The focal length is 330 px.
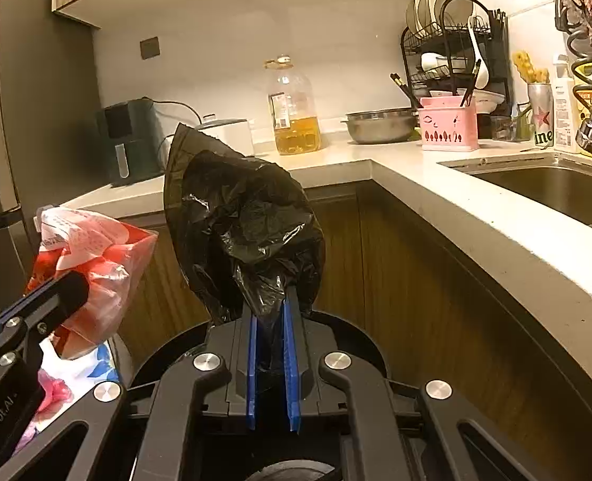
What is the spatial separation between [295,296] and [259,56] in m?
1.264

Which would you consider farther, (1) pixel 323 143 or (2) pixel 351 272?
(1) pixel 323 143

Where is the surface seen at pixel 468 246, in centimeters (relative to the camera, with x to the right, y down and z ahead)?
(17.8, 0.8, 30.4)

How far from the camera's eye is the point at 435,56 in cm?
88.6

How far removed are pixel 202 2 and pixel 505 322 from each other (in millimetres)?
1421

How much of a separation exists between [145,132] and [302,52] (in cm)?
67.8

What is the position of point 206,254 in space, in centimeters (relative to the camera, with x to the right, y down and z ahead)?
(-3.1, 0.5, 11.2)

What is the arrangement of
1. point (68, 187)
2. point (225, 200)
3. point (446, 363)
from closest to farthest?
point (225, 200) < point (446, 363) < point (68, 187)

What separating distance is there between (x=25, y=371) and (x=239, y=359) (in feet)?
0.239

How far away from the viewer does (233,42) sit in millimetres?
1104

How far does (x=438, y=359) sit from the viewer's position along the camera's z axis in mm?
484

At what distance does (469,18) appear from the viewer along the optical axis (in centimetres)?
73.5

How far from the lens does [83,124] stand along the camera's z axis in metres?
1.016

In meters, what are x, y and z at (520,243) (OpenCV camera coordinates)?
(0.176, 0.005, 0.212)

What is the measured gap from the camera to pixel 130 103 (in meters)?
0.984

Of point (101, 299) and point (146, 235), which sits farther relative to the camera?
point (146, 235)

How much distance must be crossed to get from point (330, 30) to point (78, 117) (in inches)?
41.52

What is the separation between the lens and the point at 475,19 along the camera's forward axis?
73.1 centimetres

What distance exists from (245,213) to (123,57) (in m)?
1.434

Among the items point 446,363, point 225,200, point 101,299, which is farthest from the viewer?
point 446,363

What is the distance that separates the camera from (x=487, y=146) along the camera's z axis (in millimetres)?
735

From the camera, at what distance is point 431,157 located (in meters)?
0.648

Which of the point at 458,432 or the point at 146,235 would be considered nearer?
the point at 458,432
